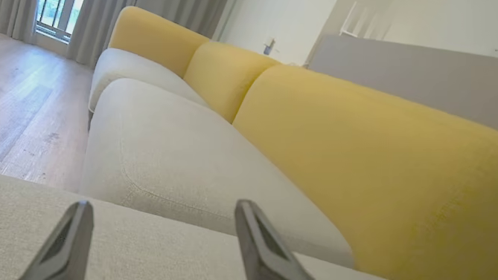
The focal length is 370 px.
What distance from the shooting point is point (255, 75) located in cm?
180.5

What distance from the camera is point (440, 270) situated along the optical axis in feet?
2.703

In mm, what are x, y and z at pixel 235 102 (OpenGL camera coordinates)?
(-69, 178, -1829)

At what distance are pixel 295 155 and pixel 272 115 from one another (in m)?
0.286

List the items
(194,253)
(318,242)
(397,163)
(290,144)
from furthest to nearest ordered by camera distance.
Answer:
(290,144)
(397,163)
(318,242)
(194,253)

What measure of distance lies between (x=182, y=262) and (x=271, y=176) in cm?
64.0

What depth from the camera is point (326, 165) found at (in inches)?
42.97

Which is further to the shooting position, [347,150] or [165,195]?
[347,150]

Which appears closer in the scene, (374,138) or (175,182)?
(175,182)

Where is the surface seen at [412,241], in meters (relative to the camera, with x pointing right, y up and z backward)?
(0.326, -0.210, -0.808)

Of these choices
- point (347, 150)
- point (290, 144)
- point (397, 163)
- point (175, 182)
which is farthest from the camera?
point (290, 144)

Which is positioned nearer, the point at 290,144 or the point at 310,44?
the point at 290,144

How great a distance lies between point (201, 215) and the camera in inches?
24.96

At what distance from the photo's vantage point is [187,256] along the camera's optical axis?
0.371 metres

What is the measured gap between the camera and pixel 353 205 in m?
0.947

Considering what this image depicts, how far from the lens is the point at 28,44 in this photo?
3074mm

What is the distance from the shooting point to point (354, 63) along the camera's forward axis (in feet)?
5.662

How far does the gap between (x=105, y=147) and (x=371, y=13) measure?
168.8cm

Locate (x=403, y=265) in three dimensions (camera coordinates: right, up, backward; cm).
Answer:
(31.4, -26.3, -81.1)

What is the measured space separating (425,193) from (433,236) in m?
0.088

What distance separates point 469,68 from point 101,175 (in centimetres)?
111.6

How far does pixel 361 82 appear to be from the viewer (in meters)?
1.633

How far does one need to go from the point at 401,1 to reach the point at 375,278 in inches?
68.58
